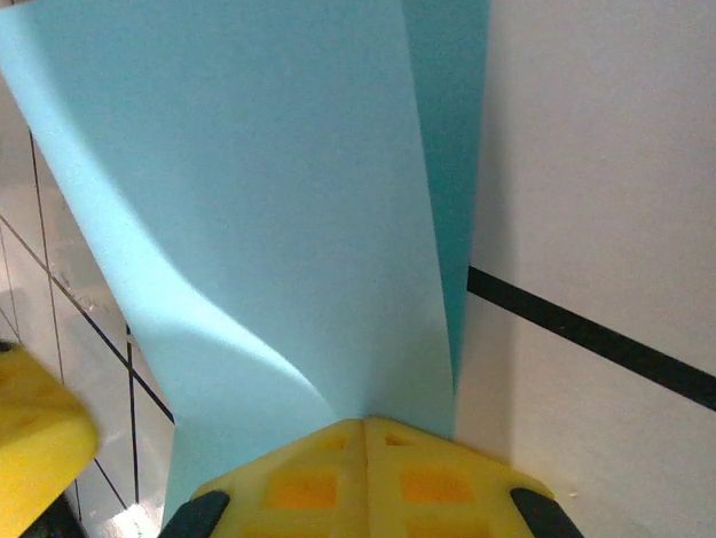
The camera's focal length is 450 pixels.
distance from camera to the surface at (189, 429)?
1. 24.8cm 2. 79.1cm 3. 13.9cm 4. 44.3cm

3

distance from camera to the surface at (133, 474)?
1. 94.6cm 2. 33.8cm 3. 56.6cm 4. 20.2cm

4

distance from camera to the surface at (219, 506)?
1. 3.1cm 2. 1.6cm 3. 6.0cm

3

